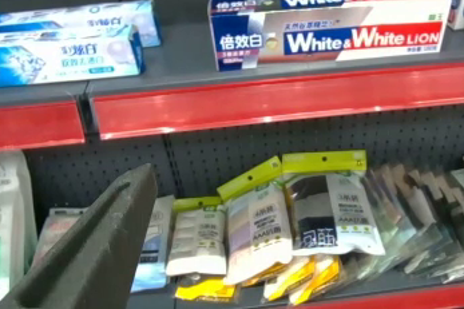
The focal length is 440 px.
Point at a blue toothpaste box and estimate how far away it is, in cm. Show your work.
Position in the image: (20, 58)
Edges: (25, 32), (29, 83)
Apparent span = √((29 - 25)² + (83 - 32)²) = 51 px
Real span ≈ 4.6 cm
Distance = focal length × real span / apparent span = 440 × 4.6 / 51 = 39.7 cm
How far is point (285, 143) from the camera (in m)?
0.829
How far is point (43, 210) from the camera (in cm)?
84.5
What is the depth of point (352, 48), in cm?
43.0
